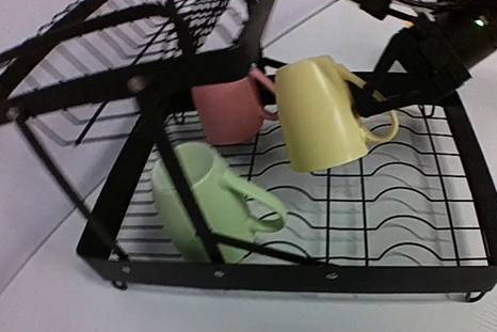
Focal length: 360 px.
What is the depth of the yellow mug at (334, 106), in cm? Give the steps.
Actual size ≈ 10.4 cm
Endpoints: (321, 55), (350, 163)
Size in pixels = √((350 - 321)² + (163 - 55)²) = 112 px
Depth = focal length · actual size / size in pixels = 360 · 10.4 / 112 = 33.4 cm
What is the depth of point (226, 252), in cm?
32.4
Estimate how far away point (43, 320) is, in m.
0.349
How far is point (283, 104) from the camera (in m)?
0.328
